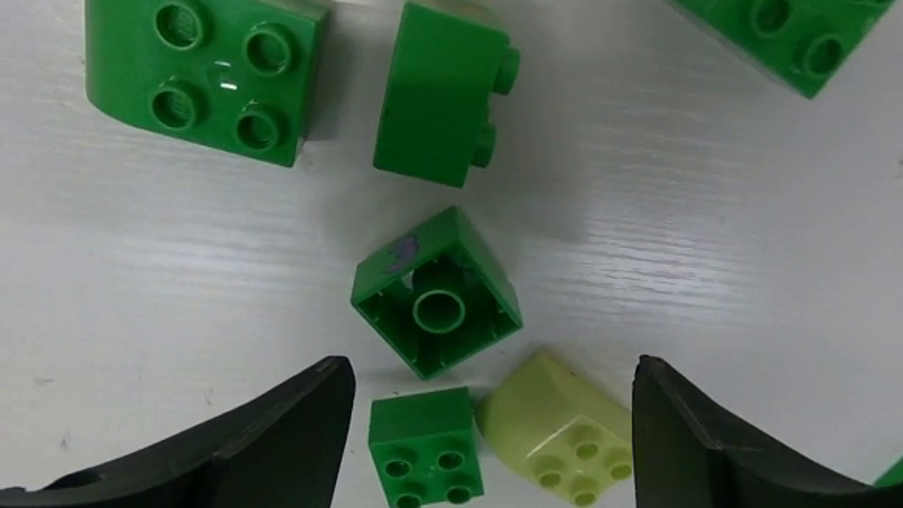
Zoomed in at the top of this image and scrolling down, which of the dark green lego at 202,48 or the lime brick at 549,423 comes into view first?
the dark green lego
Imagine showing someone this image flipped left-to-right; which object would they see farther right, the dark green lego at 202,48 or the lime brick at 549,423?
the dark green lego
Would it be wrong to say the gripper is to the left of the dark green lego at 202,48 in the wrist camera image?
yes
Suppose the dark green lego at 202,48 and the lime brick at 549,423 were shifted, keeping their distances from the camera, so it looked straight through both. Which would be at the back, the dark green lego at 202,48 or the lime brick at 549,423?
the lime brick
